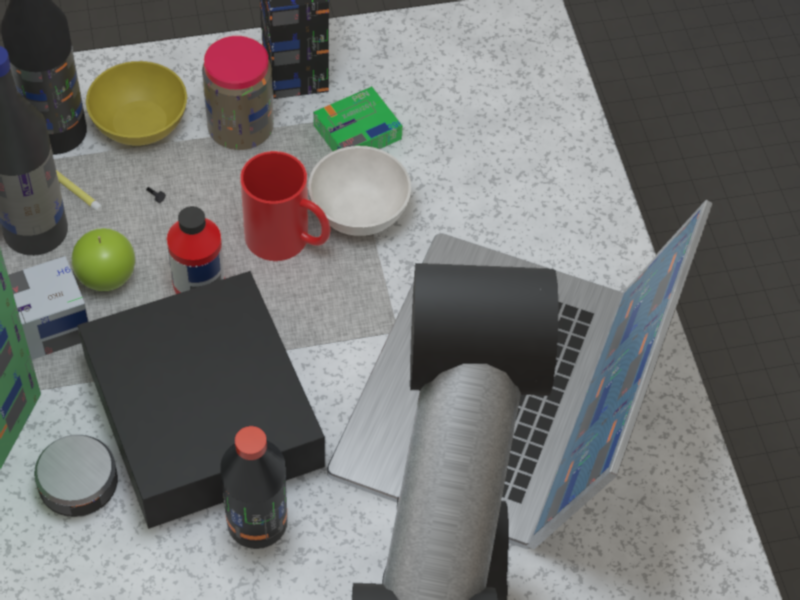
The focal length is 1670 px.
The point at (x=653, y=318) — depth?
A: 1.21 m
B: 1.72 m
B

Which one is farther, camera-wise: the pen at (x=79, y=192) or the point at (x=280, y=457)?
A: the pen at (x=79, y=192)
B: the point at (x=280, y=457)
A

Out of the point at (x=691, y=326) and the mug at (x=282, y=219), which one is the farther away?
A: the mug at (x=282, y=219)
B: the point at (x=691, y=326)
B

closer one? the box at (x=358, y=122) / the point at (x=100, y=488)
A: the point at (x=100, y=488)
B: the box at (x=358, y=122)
A

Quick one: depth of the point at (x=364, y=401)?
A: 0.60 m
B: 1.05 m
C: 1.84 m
C

